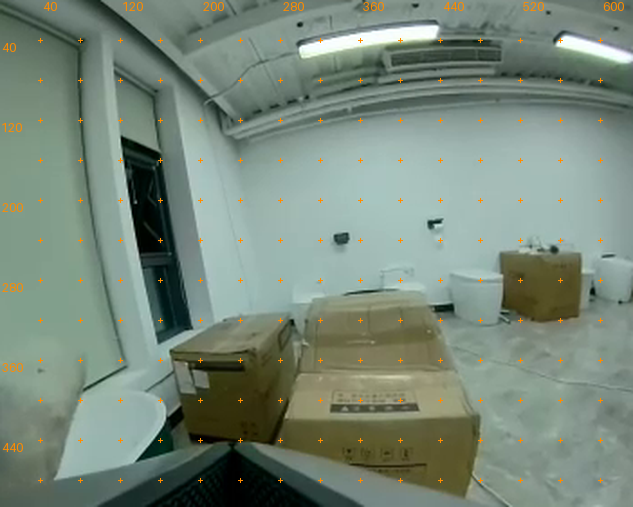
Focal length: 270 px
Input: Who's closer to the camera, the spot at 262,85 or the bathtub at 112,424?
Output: the bathtub at 112,424
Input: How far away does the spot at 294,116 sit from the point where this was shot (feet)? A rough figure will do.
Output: 10 feet
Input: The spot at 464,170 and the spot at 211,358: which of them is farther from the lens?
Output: the spot at 464,170
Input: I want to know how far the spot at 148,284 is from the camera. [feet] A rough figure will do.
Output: 6 feet
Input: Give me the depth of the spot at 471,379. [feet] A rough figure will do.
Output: 5 feet
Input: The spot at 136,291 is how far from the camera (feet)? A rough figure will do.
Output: 4 feet
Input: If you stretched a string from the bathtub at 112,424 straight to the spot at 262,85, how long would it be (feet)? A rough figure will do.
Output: 11 feet
